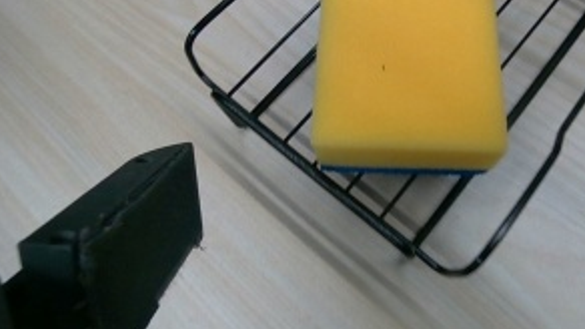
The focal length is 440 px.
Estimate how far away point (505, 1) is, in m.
0.25
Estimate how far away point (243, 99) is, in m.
0.23
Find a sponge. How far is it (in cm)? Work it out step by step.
Position in the image: (409, 101)
Endpoints: (319, 43), (497, 43)
Size in pixels = 497 - 319 = 178 px
Real size ≈ 6.8 cm
Depth = focal length * real size / size in pixels = 440 * 6.8 / 178 = 16.8 cm
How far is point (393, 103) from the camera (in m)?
0.16
